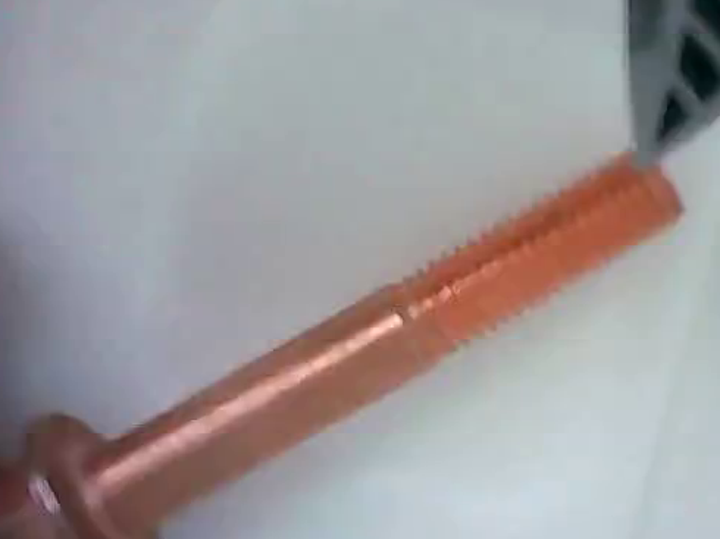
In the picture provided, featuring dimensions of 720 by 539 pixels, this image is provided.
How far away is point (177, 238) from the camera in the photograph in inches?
6.25

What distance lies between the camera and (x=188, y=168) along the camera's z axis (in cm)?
16.1

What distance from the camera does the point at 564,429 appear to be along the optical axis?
0.15m

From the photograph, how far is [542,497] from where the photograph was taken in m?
0.15

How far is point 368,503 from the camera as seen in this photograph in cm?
15.2

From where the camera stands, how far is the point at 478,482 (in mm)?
153

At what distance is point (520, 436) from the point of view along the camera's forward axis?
155 mm

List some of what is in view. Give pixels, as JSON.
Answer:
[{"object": "copper bolt", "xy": [373, 335]}, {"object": "white sheet", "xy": [301, 74]}]

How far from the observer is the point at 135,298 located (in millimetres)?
157

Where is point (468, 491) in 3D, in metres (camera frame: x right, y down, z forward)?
(0.025, 0.051, 0.153)
